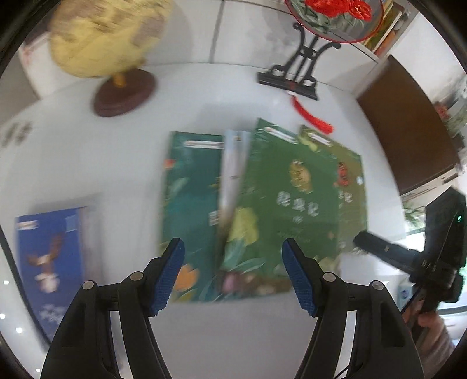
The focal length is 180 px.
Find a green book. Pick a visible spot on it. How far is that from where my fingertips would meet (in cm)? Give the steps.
Where the fingertips would meet: at (231, 240), depth ≈ 13.1 cm
Green book: at (193, 161), depth ≈ 22.7 cm
Ahead = object depth − fingertip depth = 22.7 − 13.1 = 9.6 cm
Right of the fingertips ≈ -4.9 cm
Down from the fingertips ≈ -7.7 cm
Distance = √(ahead² + right² + down²) = √(9.6² + (-4.9)² + (-7.7)²) = 13.2 cm
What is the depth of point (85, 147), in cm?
20.7
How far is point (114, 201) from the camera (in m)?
0.194
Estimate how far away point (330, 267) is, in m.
0.210
